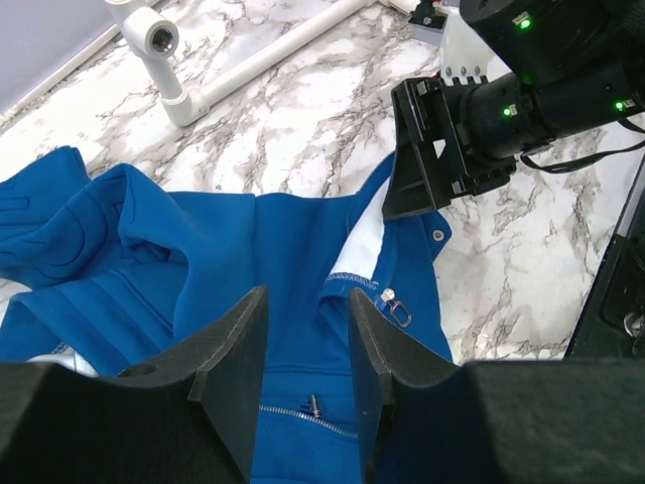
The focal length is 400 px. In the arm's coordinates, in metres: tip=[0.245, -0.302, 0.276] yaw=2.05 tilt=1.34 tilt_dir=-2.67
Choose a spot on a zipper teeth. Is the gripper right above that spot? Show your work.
Zipper teeth: at (280, 410)
Where the gripper would land: (316, 382)
Gap right in the image ≈ -0.029 m
Gap up in the image ≈ -0.025 m
Image right, in the arm's axes = (cos(yaw), sin(yaw)) = (cos(2.05), sin(2.05)) = (-0.461, 0.887)
Image up, in the arm's axes = (-sin(yaw), cos(yaw)) = (-0.887, -0.461)
Move = gap right × image right + gap up × image up = -0.029 × (-0.461, 0.887) + (-0.025) × (-0.887, -0.461) = (0.036, -0.014) m
Goal = tip + move = (0.245, -0.302) + (0.036, -0.014) = (0.281, -0.316) m
Length of the move = √(0.036² + (-0.014)²) = 0.039 m
Lined up (within 0.02 m)? 0.039 ≥ 0.02, so no
